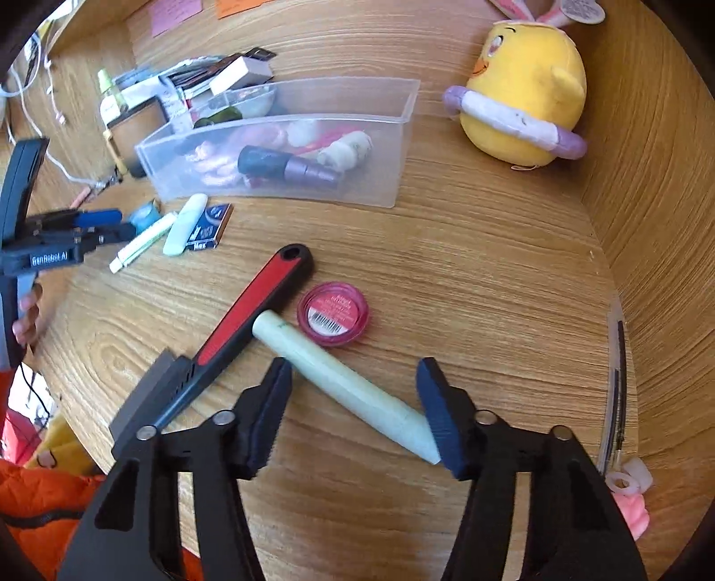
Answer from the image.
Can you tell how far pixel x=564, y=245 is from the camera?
6.7 in
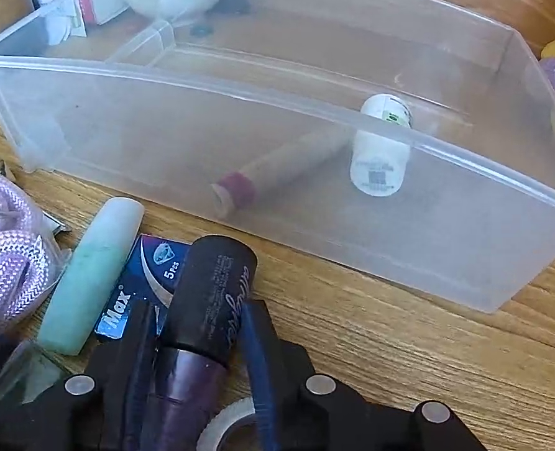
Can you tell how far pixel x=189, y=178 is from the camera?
5.8 in
